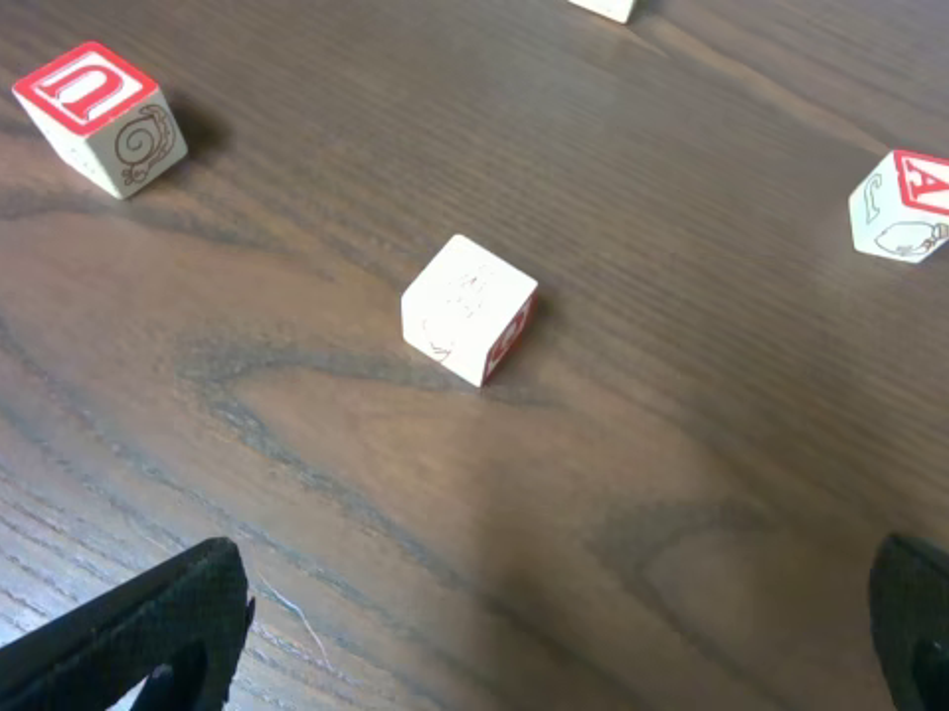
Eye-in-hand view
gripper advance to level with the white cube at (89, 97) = 13.7 centimetres
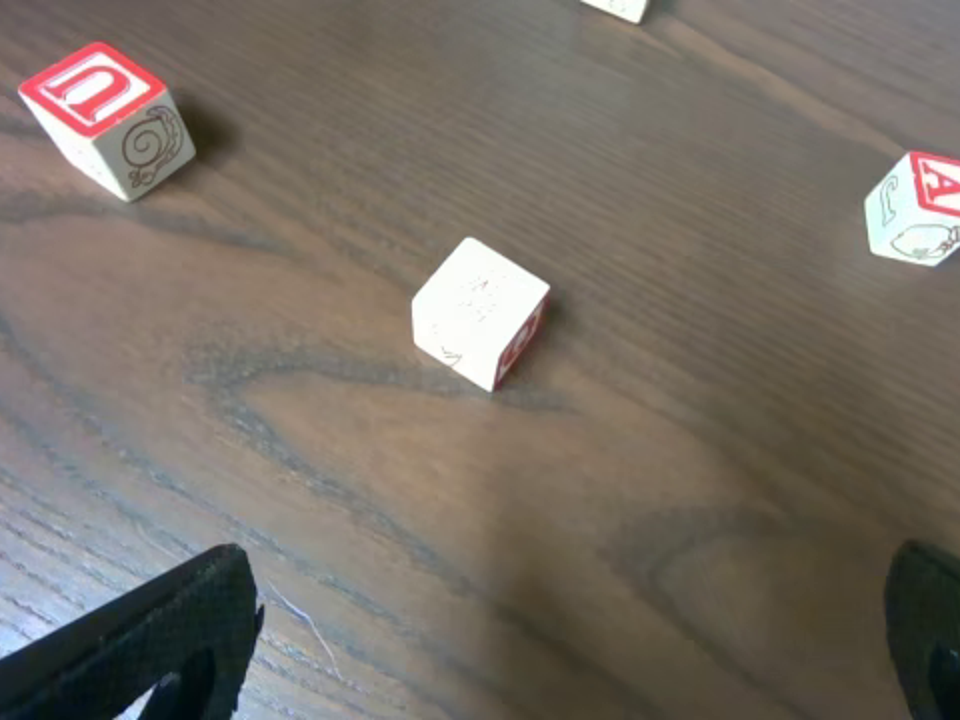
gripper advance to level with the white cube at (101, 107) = 13.5 centimetres
